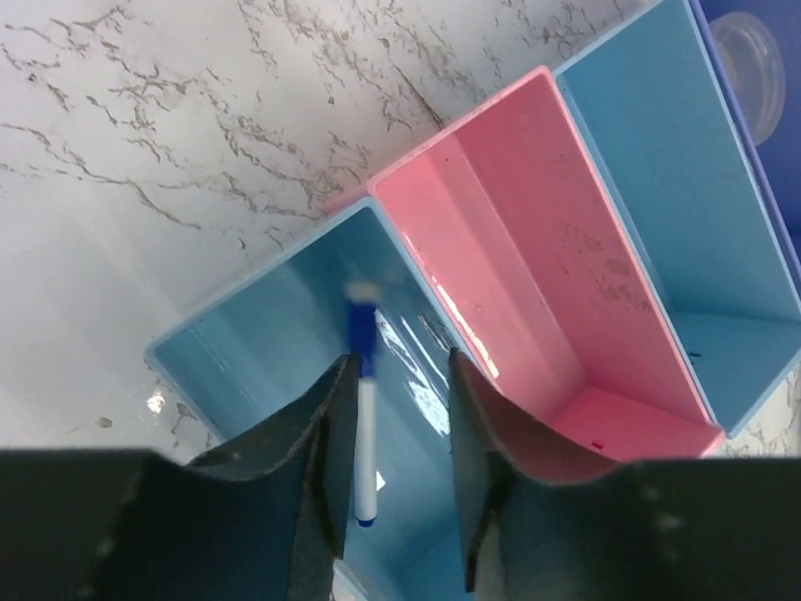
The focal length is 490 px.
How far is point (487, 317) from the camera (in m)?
0.239
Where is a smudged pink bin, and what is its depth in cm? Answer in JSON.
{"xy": [498, 205], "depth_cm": 23.1}
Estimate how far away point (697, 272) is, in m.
0.257
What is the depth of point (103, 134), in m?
0.176
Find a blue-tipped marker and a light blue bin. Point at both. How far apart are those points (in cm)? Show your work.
Blue-tipped marker: at (363, 294), depth: about 21.6 cm
Light blue bin: at (643, 97), depth: about 21.8 cm
Offset across the image: about 15.3 cm
Depth offset = 21.8 - 21.6 = 0.2 cm
Straight-line distance = sqrt(offset across the image^2 + depth offset^2) = sqrt(15.3^2 + 0.2^2) = 15.3 cm
